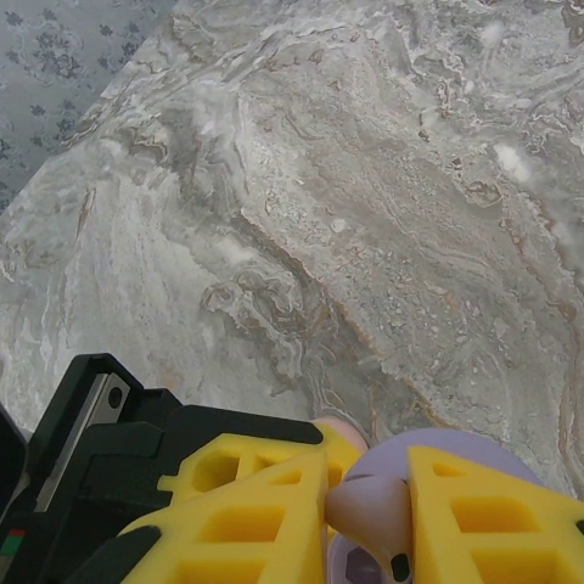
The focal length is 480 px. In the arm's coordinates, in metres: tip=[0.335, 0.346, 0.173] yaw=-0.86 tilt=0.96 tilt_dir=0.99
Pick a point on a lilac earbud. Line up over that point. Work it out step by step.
Lilac earbud: at (378, 517)
Spot straight below the gripper: (367, 472)
Gap right in the image ≈ 0.003 m
Gap up in the image ≈ -0.008 m
Image right, in the arm's axes = (cos(yaw), sin(yaw)) = (cos(-0.86), sin(-0.86)) = (0.652, -0.758)
Image up, in the arm's axes = (-sin(yaw), cos(yaw)) = (0.758, 0.652)
Move = gap right · image right + gap up · image up = 0.003 · (0.652, -0.758) + (-0.008) · (0.758, 0.652) = (-0.004, -0.007) m
New position = tip + move = (0.335, 0.346) + (-0.004, -0.007) = (0.331, 0.339) m
Distance to move = √((-0.004)² + (-0.007)²) = 0.008 m
Lined up already (within 0.02 m)? 0.008 < 0.02, so yes
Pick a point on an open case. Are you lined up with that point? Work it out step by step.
Open case: at (449, 439)
Spot straight below the gripper: (367, 472)
Gap right in the image ≈ 0.013 m
Gap up in the image ≈ 0.007 m
Image right, in the arm's axes = (cos(yaw), sin(yaw)) = (cos(-0.86), sin(-0.86)) = (0.652, -0.758)
Image up, in the arm's axes = (-sin(yaw), cos(yaw)) = (0.758, 0.652)
Move = gap right · image right + gap up · image up = 0.013 · (0.652, -0.758) + 0.007 · (0.758, 0.652) = (0.014, -0.005) m
New position = tip + move = (0.335, 0.346) + (0.014, -0.005) = (0.349, 0.341) m
Distance to move = √(0.014² + (-0.005)²) = 0.015 m
Lined up (within 0.02 m)? 0.015 < 0.02, so yes
